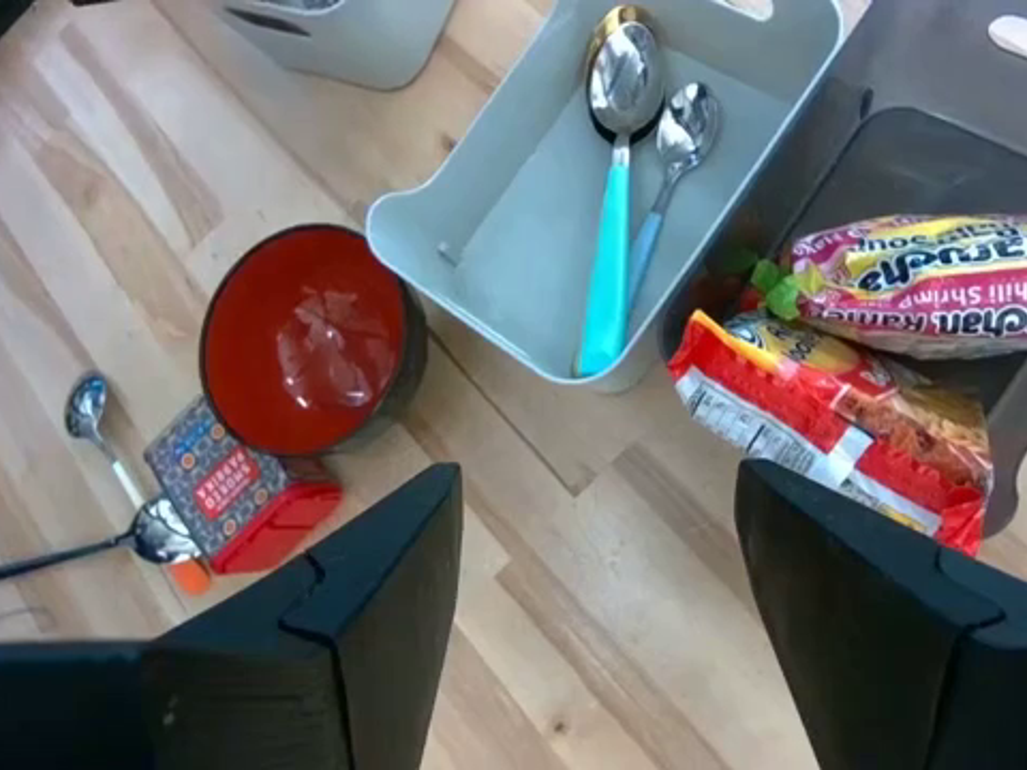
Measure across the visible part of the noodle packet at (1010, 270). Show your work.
Actual span ≈ 4.9 cm
Edge pixels: (1010, 214), (1010, 351)
Apparent span = 351 − 214 = 137 px
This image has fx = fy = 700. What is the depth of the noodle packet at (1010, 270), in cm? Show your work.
Distance = focal length × actual span ÷ apparent span = 700 × 4.9 ÷ 137 = 25.0 cm
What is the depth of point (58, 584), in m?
0.42
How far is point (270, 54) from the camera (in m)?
0.43
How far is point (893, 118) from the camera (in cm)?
33.8
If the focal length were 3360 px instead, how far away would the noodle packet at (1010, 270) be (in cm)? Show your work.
Distance = focal length × actual span ÷ apparent span = 3360 × 4.9 ÷ 137 = 120.2 cm
